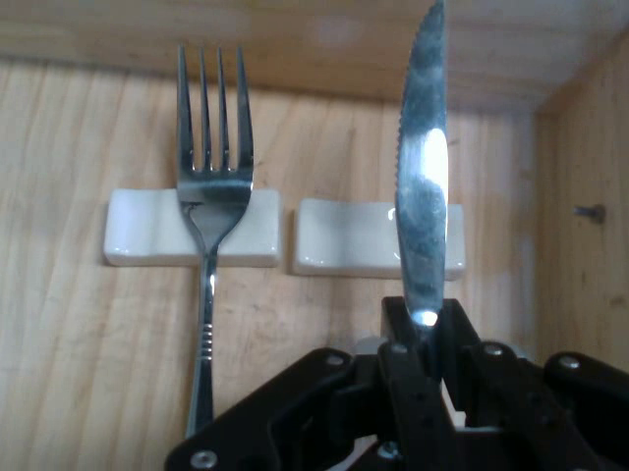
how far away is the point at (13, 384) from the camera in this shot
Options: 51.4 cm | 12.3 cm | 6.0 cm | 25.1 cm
25.1 cm

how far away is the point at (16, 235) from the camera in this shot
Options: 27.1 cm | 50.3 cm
27.1 cm

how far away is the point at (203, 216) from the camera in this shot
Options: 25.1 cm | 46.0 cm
25.1 cm

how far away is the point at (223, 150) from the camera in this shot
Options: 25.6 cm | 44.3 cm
25.6 cm

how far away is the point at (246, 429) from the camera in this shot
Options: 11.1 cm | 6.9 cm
11.1 cm

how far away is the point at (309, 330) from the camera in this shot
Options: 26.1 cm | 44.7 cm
26.1 cm

